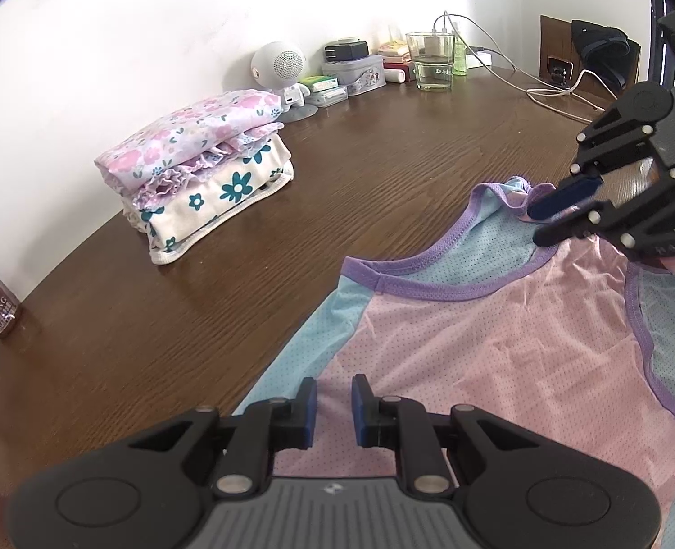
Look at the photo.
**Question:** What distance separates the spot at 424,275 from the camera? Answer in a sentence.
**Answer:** The camera sees the spot at 424,275 at a depth of 8.3 inches.

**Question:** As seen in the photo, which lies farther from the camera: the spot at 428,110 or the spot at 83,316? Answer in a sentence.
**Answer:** Of the spot at 428,110 and the spot at 83,316, the one farther from the camera is the spot at 428,110.

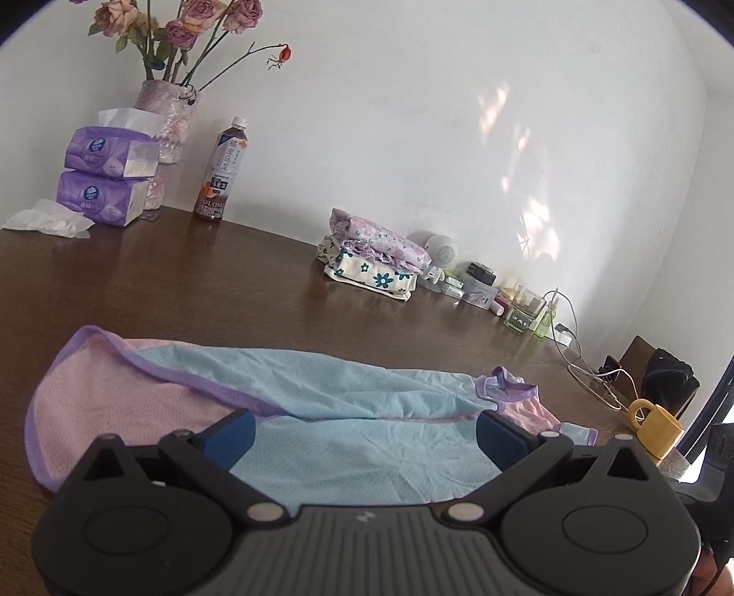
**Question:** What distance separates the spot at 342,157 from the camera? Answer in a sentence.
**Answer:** The camera sees the spot at 342,157 at a depth of 26.3 inches.

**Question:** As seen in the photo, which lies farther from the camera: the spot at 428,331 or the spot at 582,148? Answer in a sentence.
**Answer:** Of the spot at 428,331 and the spot at 582,148, the one farther from the camera is the spot at 582,148.

